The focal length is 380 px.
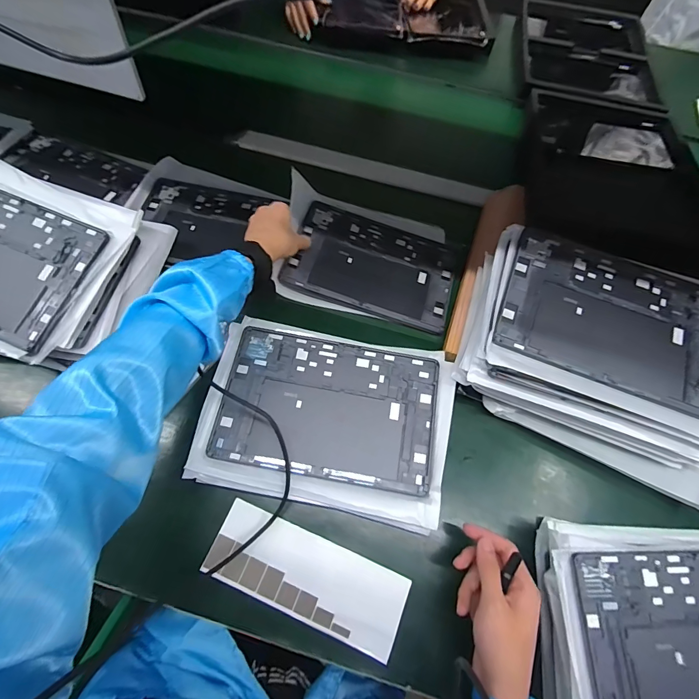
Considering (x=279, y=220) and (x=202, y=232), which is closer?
(x=279, y=220)

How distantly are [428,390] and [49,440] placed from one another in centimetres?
37.3

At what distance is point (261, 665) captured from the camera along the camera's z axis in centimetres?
50.7

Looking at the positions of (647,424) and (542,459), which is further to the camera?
(542,459)

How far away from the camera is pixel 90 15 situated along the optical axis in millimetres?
587

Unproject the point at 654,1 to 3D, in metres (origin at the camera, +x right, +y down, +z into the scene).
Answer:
(0.932, -1.065, 1.154)

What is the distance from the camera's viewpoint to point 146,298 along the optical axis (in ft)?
1.171

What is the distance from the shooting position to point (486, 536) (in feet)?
1.276

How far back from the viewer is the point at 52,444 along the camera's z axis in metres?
0.259

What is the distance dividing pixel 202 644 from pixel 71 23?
0.934 m

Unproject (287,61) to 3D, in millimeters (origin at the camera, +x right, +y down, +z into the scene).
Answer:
(-152, -701, 918)

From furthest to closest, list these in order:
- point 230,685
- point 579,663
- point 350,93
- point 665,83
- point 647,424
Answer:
point 665,83, point 350,93, point 230,685, point 647,424, point 579,663

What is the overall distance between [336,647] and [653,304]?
0.535 m

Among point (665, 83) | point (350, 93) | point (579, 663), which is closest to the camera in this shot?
point (579, 663)

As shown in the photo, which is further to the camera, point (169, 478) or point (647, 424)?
point (169, 478)

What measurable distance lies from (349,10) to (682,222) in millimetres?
932

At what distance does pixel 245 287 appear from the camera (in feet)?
1.391

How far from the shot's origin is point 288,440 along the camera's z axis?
17.33 inches

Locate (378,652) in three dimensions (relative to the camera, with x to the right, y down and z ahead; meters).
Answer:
(0.031, 0.315, 0.392)

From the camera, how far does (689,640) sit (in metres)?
0.351

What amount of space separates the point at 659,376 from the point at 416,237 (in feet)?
1.262

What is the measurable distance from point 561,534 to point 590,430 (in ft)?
0.431

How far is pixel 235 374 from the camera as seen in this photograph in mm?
466
